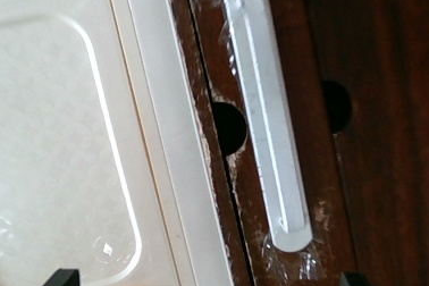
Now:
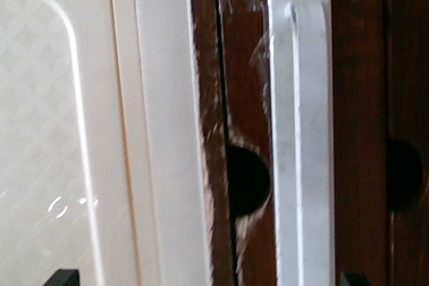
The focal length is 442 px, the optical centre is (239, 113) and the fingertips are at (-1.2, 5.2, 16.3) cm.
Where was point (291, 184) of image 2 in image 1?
[261, 122]
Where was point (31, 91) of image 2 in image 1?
[63, 89]
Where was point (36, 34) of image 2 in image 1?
[62, 47]
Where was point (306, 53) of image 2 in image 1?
[256, 28]
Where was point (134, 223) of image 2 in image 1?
[153, 173]
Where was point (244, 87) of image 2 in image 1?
[217, 60]
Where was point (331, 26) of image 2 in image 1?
[270, 9]
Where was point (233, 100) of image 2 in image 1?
[211, 70]
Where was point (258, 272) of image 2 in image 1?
[248, 192]
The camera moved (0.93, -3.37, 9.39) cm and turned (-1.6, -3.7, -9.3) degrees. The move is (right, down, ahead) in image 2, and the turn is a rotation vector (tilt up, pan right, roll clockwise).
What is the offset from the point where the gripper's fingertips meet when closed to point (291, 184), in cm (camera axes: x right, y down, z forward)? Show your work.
Match in image 1: (261, 122)
Lens distortion: small
Without the rotation = (261, 122) rotated by (1.6, 3.7, 9.3) degrees = (289, 115)
Disparity in y = 115 - 184 = -69 px
Pixels from centre = 115 - 113 = 2 px
Depth = (focal length · move down - pixels from centre · move ahead) / disparity = (442 · (-3.37) - 2 · 9.39) / (-69) = (-1489.54 - 18.78) / (-69) = -1508.32 / (-69) = 21.9 cm
Right of the camera = (x - centre x) · depth / focal length = (291 - 239) · 21.9 / 442 = 2.6 cm
Down from the camera = (y - centre y) · depth / focal length = (184 - 113) · 21.9 / 442 = 3.5 cm
From the fingertips = (right, down, depth) - fingertips = (2.6, 3.5, 21.9) - (-1.2, 5.2, 16.3) = (3.8, -1.7, 5.6) cm
Between the fingers? no
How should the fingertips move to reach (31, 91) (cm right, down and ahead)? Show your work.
Match in image 1: (63, 89)
Lens distortion: small
Without the rotation = (63, 89) rotated by (1.6, 3.7, 9.3) degrees = (102, 52)
Disparity in x = 102 - 31 = 71 px
Pixels from centre = 102 - 239 = -137 px
Depth = (focal length · move right - pixels from centre · move ahead) / disparity = (442 · 0.93 - (-137) · 9.39) / 71 = (411.06 - (-1286.43)) / 71 = 1697.49 / 71 = 23.9 cm
Right of the camera = (x - centre x) · depth / focal length = (31 - 239) · 23.9 / 442 = -11.2 cm
Down from the camera = (y - centre y) · depth / focal length = (91 - 113) · 23.9 / 442 = -1.2 cm
From the fingertips = (right, down, depth) - fingertips = (-11.2, -1.2, 23.9) - (-1.2, 5.2, 16.3) = (-10.0, -6.4, 7.6) cm
Between the fingers? no
